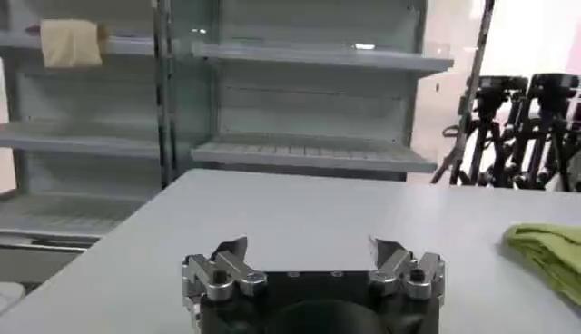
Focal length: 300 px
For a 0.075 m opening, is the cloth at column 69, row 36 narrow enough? No.
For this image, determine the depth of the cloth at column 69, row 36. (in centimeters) 99.3 cm.
